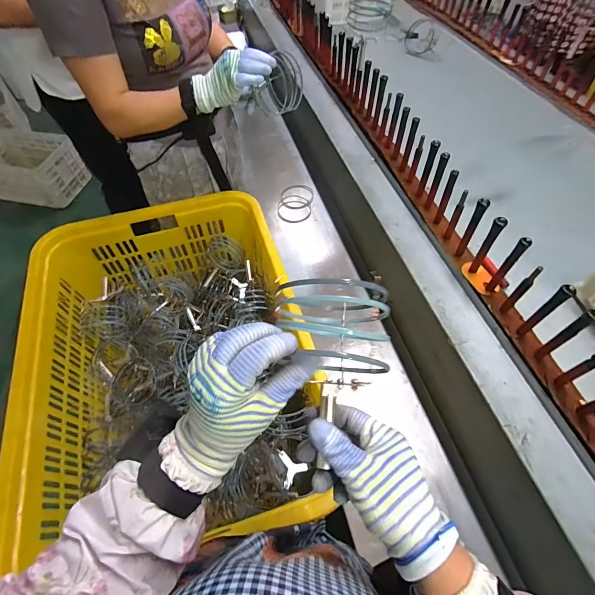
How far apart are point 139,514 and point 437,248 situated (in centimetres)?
73.4

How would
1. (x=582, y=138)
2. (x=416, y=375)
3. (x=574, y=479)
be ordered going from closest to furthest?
(x=574, y=479), (x=416, y=375), (x=582, y=138)

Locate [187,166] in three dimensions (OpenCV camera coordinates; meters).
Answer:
(-0.287, -0.341, 0.872)

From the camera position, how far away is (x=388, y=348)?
2.676 ft

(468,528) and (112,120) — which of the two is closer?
(468,528)

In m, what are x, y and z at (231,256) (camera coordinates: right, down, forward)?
(-0.217, -0.133, 1.093)

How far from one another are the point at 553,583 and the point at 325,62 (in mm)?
1474

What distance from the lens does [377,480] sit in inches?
10.68

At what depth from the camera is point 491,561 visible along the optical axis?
1.882ft

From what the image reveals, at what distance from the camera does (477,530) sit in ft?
1.979

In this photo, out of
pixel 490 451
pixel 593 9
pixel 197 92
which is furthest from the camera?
pixel 593 9

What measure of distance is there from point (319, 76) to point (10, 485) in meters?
1.415

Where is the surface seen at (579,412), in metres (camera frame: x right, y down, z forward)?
(0.453, 0.184, 0.543)

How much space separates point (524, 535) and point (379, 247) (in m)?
0.622

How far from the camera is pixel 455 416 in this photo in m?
0.677

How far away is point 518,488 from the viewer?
21.72 inches

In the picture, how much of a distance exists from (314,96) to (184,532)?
1.271 metres

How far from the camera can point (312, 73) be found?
1.250 meters

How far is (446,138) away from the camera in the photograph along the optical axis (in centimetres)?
110.9

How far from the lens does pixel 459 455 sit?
685 millimetres

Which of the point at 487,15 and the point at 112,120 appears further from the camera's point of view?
the point at 487,15

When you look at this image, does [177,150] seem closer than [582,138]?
Yes

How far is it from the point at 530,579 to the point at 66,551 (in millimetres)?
684
